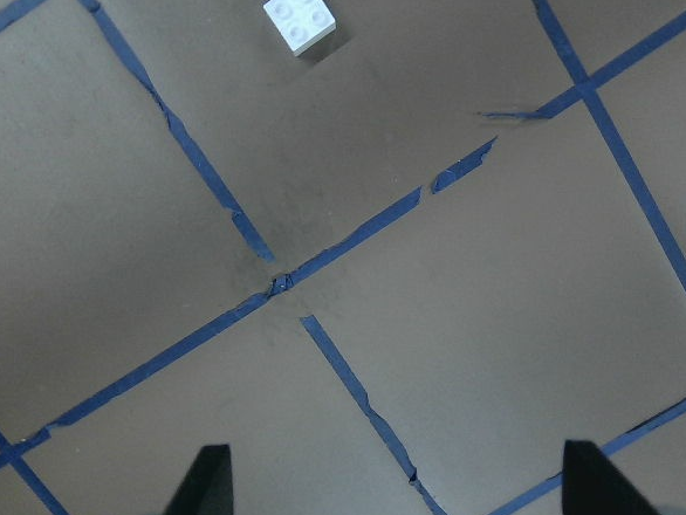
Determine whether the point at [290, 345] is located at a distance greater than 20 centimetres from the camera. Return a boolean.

True

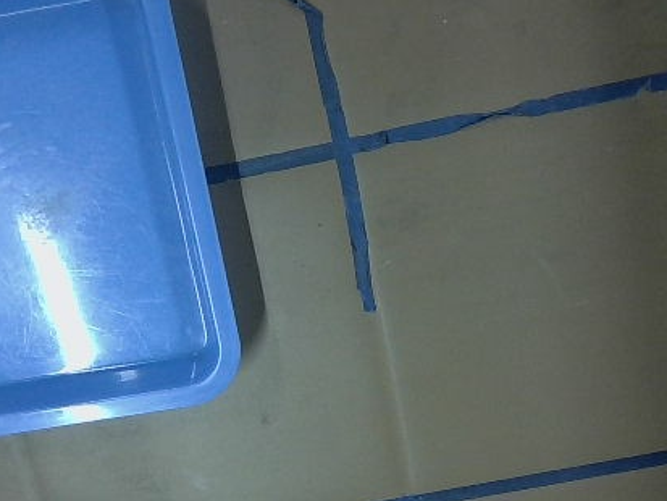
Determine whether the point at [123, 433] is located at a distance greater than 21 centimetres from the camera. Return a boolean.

True

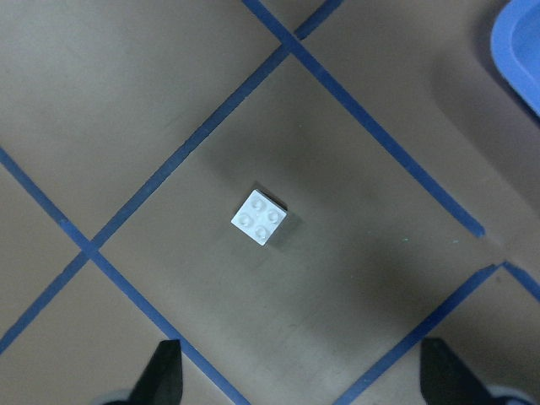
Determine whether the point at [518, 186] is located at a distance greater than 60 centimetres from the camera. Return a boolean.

False

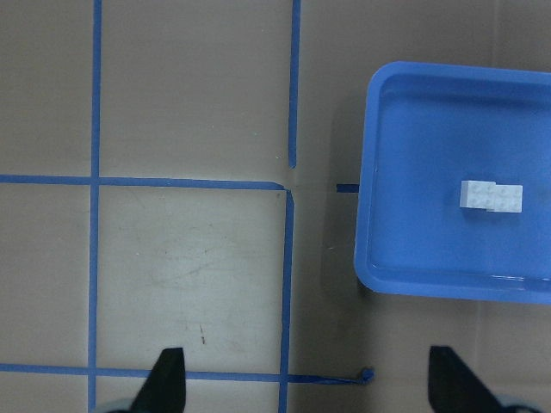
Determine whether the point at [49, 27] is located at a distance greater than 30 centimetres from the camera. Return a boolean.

True

